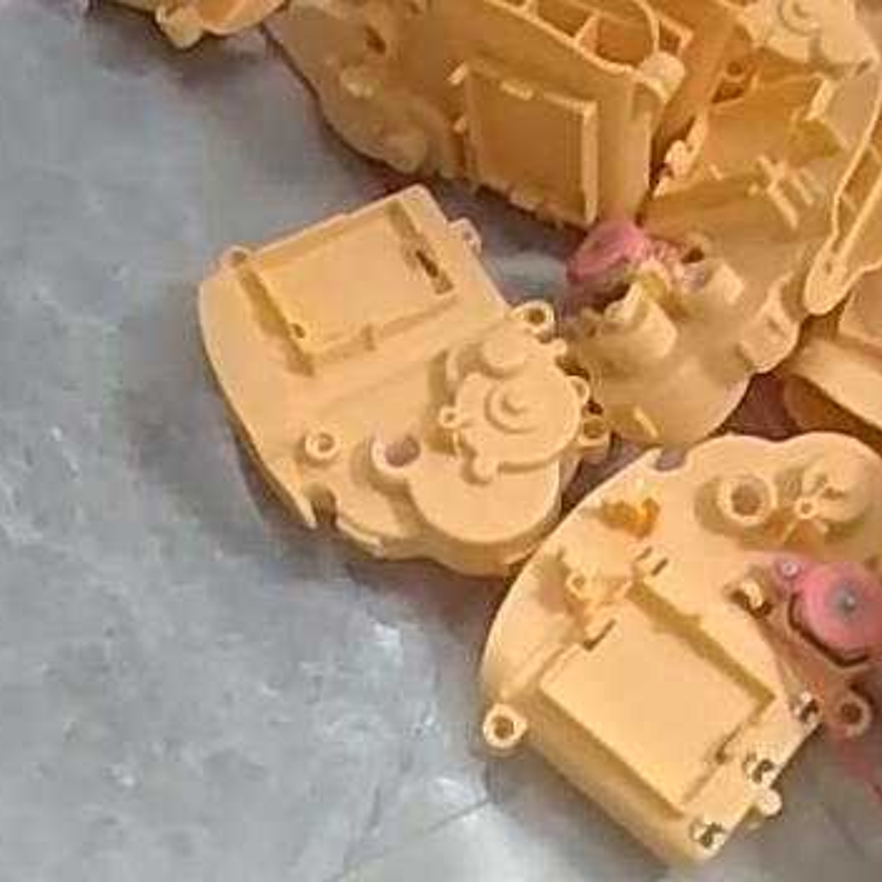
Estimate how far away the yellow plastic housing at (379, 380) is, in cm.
34.6
